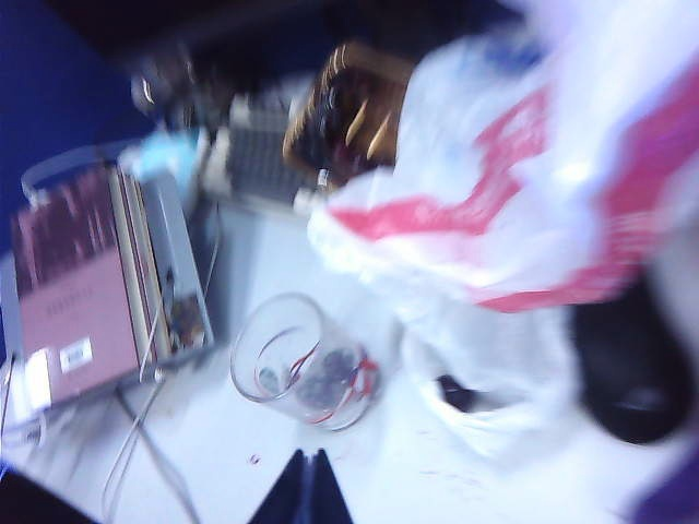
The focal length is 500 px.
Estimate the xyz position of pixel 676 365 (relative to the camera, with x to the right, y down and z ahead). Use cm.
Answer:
(16.8, 5.5, 26.2)

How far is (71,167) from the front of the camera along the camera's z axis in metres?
0.740

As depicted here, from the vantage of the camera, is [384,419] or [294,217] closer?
[384,419]

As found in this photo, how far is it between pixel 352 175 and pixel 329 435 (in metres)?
0.223

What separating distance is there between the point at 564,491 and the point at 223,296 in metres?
0.374

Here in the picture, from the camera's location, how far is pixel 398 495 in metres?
0.330

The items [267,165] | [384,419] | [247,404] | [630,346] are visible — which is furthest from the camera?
[267,165]

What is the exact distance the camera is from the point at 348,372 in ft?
1.169

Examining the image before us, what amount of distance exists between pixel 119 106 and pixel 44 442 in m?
0.482

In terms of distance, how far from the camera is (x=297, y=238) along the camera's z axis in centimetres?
52.4

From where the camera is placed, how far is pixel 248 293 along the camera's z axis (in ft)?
1.697

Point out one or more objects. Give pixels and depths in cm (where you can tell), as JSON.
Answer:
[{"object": "glass", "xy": [300, 361]}, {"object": "worktop", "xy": [360, 469], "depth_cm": 35.2}]

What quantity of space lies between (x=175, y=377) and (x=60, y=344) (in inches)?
4.30

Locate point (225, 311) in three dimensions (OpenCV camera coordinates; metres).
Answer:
(-0.136, 0.054, 0.519)

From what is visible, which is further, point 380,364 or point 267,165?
point 267,165

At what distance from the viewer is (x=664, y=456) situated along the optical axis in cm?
26.6

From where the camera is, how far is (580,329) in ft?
0.963

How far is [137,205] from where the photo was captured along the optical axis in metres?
0.501
